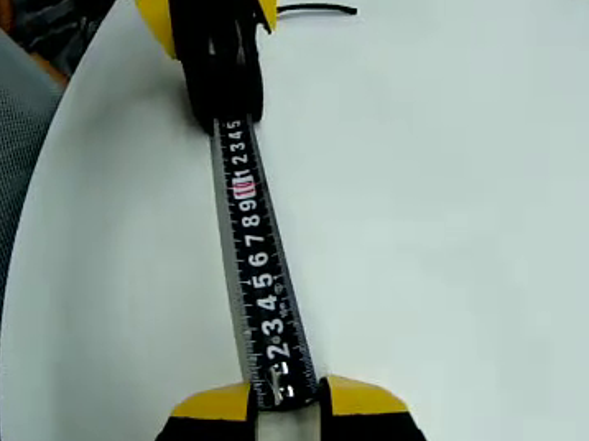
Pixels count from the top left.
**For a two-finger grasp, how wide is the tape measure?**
It measures about 2.7 centimetres.

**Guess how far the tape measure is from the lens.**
Estimated at 11.3 centimetres.

